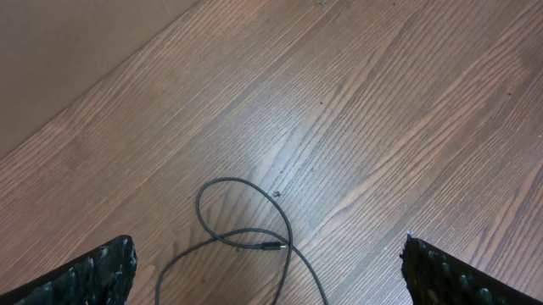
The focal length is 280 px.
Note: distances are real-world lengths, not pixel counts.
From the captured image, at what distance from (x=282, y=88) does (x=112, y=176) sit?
27.4 centimetres

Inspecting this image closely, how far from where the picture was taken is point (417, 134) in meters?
0.400

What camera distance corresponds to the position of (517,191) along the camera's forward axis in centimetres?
38.4

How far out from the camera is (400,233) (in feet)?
1.218

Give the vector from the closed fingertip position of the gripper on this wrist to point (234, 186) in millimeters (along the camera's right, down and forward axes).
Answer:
(-51, 13, 287)

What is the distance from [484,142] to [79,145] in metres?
0.586

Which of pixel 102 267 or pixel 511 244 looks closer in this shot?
pixel 102 267

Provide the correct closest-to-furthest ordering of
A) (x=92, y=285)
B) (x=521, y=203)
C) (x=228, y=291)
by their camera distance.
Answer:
1. (x=92, y=285)
2. (x=228, y=291)
3. (x=521, y=203)

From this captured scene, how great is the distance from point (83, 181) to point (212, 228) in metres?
0.193

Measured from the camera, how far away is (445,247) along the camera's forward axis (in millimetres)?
368

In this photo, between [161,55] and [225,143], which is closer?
[225,143]

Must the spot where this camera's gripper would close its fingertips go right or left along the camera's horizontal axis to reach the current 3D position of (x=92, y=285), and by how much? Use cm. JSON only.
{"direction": "left", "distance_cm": 4.7}

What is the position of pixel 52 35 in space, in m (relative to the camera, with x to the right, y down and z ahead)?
(-0.257, -0.138, 0.319)

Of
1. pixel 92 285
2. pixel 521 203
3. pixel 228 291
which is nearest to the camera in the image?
pixel 92 285

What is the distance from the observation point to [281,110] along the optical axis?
1.330ft

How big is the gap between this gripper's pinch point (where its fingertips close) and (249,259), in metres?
0.289

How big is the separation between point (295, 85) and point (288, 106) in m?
0.036

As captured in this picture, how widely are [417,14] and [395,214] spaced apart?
0.322 m

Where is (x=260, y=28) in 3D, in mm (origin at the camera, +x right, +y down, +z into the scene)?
(-19, -197, 433)

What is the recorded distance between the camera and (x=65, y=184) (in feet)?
1.248

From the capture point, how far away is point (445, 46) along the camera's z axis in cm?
43.0

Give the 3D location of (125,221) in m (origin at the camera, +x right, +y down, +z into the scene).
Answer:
(-0.198, 0.093, 0.371)

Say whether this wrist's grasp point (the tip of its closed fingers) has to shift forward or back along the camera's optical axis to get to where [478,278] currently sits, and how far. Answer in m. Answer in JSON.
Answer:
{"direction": "back", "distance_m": 0.030}

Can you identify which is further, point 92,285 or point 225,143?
point 225,143

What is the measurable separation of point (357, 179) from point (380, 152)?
0.052 meters

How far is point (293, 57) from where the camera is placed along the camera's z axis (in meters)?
0.424

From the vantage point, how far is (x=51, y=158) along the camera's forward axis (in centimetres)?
38.8
